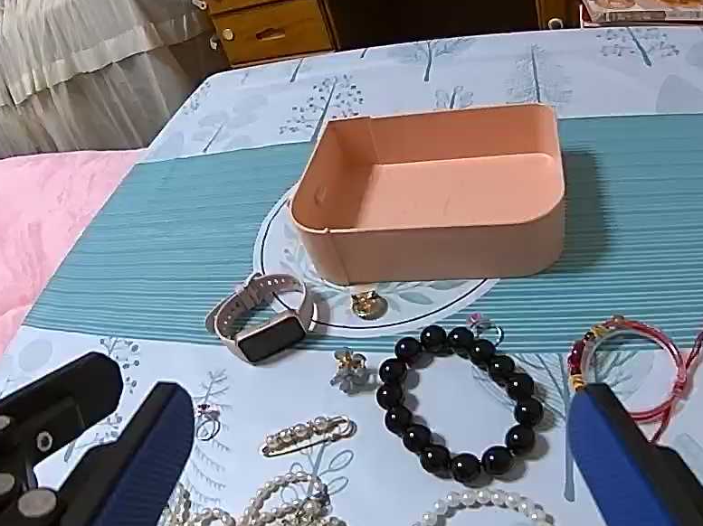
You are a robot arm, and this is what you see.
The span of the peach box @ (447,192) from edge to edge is 19cm.
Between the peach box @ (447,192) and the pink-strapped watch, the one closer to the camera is the pink-strapped watch.
